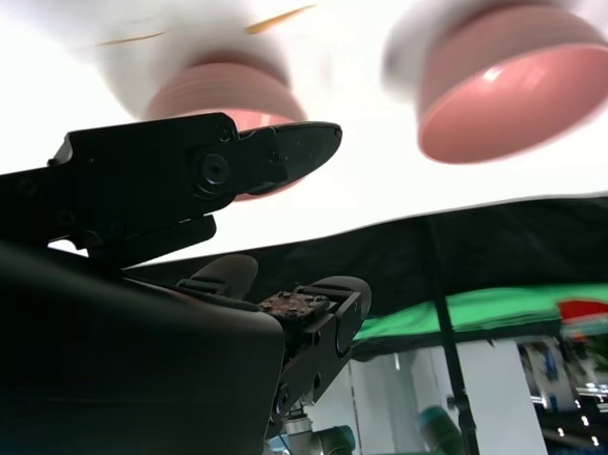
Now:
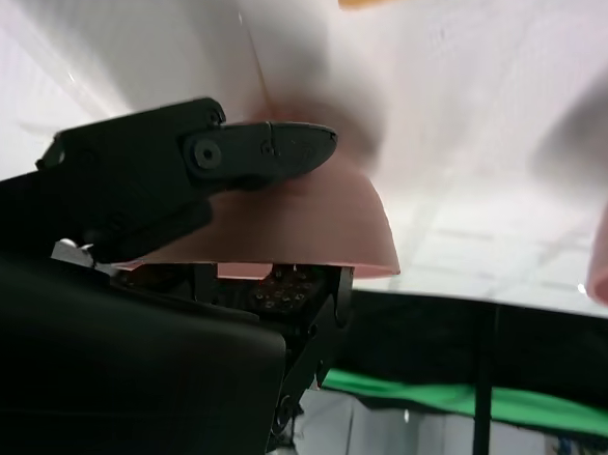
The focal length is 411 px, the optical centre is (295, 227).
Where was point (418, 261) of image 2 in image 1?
[349, 193]
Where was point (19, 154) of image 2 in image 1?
hidden
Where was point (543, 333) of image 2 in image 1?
[473, 242]
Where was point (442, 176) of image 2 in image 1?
[337, 115]
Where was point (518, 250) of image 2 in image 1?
[410, 161]
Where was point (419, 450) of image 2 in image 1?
[416, 391]
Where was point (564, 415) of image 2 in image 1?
[505, 301]
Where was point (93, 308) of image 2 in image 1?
on the gripper
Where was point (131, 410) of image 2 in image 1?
on the gripper
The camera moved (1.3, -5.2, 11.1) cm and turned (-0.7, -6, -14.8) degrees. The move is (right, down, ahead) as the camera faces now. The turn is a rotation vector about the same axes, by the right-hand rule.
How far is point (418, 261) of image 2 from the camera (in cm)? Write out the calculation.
In image 1: (349, 193)
Lens distortion: small
With the camera's turn undone = (349, 193) rotated by (0.7, 6, 14.8) degrees = (401, 208)
Parallax in y = 208 - 261 = -53 px
Pixels from centre = 208 - 227 = -19 px
Depth = (focal length * move down - pixels from centre * move ahead) / parallax = (411 * (-5.2) - (-19) * 11.1) / (-53) = (-2137.2 - (-210.9)) / (-53) = -1926.3 / (-53) = 36.3 cm
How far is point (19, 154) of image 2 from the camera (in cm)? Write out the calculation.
In image 1: hidden, so can't triangulate
Depth ~ 26.9 cm
